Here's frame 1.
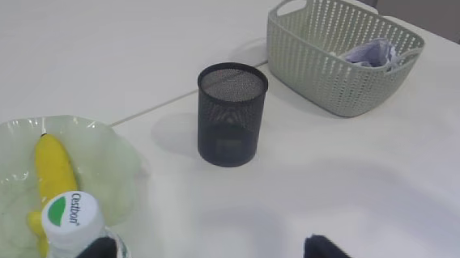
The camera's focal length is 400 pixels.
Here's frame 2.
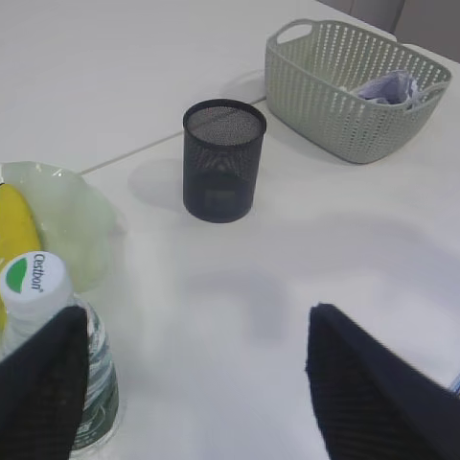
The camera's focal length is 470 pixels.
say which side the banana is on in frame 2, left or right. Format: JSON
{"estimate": "left"}
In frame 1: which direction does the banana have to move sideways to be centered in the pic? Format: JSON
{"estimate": "right"}
